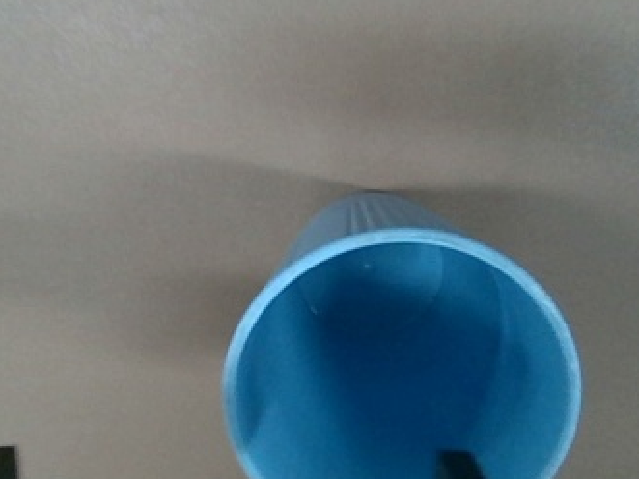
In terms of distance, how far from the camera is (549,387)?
0.174 meters

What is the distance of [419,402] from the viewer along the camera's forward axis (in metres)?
0.225

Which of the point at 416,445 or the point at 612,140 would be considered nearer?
the point at 416,445

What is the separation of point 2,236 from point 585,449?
230 millimetres

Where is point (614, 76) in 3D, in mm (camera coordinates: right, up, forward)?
(98, 54, 253)

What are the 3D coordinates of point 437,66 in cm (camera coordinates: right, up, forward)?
(3.9, 5.8, 25.1)

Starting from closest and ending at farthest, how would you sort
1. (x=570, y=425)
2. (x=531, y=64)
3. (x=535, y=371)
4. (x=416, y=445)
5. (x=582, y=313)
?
(x=570, y=425) → (x=535, y=371) → (x=416, y=445) → (x=531, y=64) → (x=582, y=313)

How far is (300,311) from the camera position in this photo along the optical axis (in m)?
0.259

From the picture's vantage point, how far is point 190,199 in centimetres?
26.2

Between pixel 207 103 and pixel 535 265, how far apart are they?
129 mm

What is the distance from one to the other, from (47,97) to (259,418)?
5.60 inches

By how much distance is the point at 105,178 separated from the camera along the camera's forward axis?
259mm

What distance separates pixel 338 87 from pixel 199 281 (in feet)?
0.278

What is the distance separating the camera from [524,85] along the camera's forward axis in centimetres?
25.4

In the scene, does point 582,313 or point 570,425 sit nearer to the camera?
point 570,425

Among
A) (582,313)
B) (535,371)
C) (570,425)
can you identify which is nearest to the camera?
(570,425)

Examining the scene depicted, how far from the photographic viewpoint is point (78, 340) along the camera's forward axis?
10.83 inches

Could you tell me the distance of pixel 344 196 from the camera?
0.859 feet

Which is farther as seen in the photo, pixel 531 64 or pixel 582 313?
pixel 582 313

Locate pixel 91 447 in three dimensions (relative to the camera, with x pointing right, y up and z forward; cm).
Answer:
(-8.8, -8.0, 28.7)

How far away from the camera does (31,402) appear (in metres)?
0.281

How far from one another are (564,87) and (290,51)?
9.3 cm

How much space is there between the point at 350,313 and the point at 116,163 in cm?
9.8
